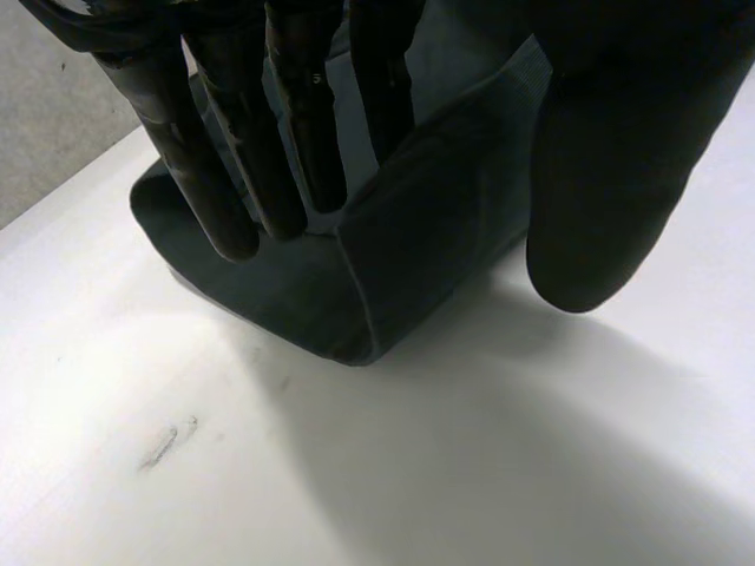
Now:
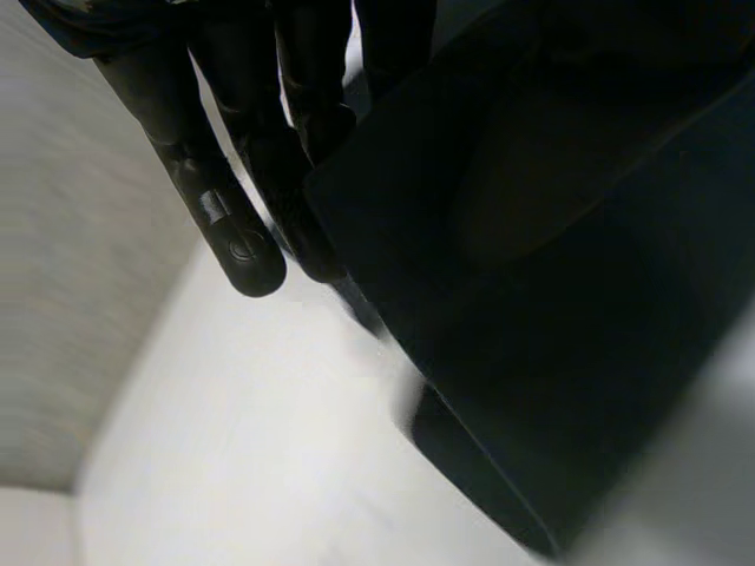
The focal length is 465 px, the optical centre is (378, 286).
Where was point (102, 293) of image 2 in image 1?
[24, 102]
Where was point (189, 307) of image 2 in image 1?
[124, 158]
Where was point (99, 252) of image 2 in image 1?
[40, 54]
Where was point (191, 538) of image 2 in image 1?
[1, 380]
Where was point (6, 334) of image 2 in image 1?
out of view
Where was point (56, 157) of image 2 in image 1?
out of view
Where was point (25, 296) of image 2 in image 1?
out of view
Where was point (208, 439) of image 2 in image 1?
[80, 280]
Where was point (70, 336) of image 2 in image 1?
out of view
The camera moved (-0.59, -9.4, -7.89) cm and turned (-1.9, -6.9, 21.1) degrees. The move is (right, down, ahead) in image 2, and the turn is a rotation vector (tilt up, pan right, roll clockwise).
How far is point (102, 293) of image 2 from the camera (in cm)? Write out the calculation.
Same point in image 1: (24, 102)
Lens distortion: small
Without the rotation = (24, 102) rotated by (1.9, 6.9, -21.1) degrees = (62, 221)
Parallax in y = 221 − 293 = -72 px
Pixels from centre = 221 − 286 = -65 px
Depth = (focal length × move down − pixels from centre × move ahead) / parallax = (465 × (-9.4) − (-65) × (-7.89)) / (-72) = (-4371 − 512.85) / (-72) = -4883.85 / (-72) = 67.8 cm
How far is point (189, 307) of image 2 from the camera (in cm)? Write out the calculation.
Same point in image 1: (124, 158)
Lens distortion: small
Without the rotation = (124, 158) rotated by (1.9, 6.9, -21.1) degrees = (161, 235)
Parallax in y = 235 − 307 = -72 px
Pixels from centre = 235 − 286 = -51 px
Depth = (focal length × move down − pixels from centre × move ahead) / parallax = (465 × (-9.4) − (-51) × (-7.89)) / (-72) = (-4371 − 402.39) / (-72) = -4773.39 / (-72) = 66.3 cm
